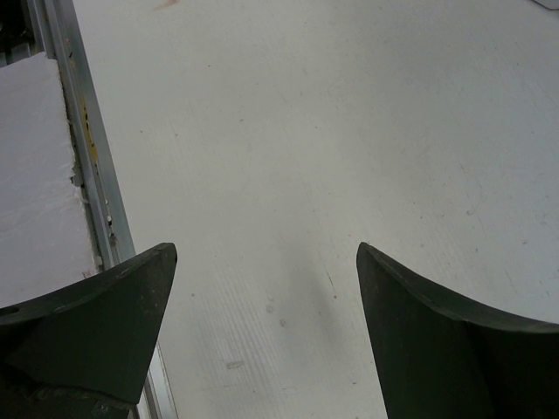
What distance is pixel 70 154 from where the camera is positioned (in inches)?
13.49

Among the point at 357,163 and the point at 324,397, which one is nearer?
the point at 324,397

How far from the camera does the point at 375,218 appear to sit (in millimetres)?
292

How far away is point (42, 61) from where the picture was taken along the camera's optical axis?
37.7cm

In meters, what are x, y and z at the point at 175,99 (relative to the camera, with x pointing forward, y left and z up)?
(0.345, 0.105, 0.116)

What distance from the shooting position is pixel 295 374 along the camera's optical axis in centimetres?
27.1

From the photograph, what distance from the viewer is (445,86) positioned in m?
0.312

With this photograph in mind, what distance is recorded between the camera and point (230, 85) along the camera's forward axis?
34.0cm

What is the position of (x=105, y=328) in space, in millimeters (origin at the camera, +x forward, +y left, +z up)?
(92, 47, -31)

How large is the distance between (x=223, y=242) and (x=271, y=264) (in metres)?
0.048

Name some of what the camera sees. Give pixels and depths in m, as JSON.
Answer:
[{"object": "metal rail", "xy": [88, 148], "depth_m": 0.353}]

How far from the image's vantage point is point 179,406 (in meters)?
0.276

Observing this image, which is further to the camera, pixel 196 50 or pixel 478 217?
pixel 196 50

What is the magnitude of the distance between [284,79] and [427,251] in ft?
0.681

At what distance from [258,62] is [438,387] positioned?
1.094 ft

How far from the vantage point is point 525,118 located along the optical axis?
0.970 feet

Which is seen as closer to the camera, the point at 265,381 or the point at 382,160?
the point at 265,381

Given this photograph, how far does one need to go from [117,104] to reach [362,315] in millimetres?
316
